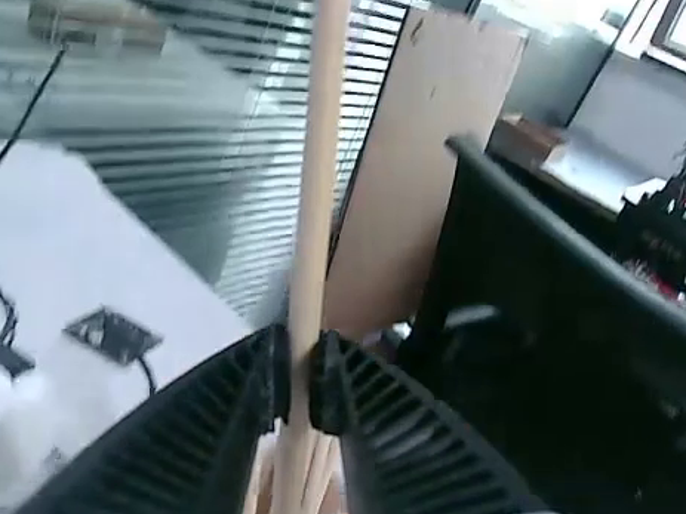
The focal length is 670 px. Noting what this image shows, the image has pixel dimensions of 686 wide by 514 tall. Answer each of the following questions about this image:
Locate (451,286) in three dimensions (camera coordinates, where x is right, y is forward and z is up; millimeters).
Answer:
(134, 833, -37)

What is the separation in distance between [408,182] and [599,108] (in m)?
0.964

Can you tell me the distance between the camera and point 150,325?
0.571 meters

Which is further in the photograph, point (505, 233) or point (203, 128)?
point (203, 128)

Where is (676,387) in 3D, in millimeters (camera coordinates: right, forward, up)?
(281, 576, -110)

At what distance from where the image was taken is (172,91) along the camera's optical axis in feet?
3.196

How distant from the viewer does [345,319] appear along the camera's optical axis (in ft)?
4.726

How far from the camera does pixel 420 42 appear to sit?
3.956ft

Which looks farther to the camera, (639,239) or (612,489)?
(639,239)

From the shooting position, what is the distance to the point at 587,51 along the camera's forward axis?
1920 millimetres

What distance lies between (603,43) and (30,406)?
2058 mm

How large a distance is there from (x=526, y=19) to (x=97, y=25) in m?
1.079

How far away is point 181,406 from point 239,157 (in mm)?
1067

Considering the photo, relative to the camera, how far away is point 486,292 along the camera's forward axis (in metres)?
0.762

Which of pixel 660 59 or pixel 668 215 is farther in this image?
pixel 660 59

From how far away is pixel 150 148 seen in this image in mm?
993

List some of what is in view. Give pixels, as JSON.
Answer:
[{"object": "wooden chopstick", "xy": [325, 102]}]

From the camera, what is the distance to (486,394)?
79.6 centimetres
